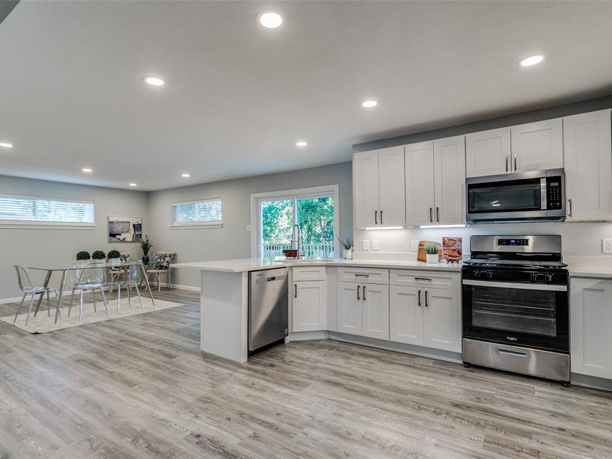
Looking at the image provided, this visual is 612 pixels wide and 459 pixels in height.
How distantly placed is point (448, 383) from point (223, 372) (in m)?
1.98

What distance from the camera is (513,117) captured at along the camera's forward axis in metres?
3.22

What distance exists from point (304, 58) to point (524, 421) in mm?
2870

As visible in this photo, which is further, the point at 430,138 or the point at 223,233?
the point at 223,233

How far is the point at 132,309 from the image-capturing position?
18.5ft

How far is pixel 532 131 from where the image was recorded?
2.96 m

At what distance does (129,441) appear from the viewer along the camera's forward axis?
202 cm

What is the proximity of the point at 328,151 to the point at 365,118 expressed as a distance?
138cm

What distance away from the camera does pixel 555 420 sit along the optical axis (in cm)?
209

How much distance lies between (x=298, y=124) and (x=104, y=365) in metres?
3.16

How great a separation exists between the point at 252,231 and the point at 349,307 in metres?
3.49

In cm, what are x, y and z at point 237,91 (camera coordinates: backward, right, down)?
(-279, -58, -118)

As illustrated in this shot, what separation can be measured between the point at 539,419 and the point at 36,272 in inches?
330

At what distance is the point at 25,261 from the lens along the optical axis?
6.63 metres

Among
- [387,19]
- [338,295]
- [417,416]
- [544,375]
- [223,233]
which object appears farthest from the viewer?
[223,233]

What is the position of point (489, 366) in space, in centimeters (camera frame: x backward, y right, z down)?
(-286, 166, 124)

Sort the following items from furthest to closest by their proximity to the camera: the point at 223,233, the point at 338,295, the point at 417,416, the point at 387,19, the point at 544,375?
the point at 223,233 > the point at 338,295 > the point at 544,375 > the point at 417,416 > the point at 387,19

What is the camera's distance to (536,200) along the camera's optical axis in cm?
290

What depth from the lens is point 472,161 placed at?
128 inches

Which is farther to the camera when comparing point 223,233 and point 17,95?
point 223,233

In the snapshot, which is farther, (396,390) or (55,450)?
(396,390)

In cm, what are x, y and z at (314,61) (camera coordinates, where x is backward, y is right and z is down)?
(-229, 6, -119)

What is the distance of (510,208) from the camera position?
9.87 ft
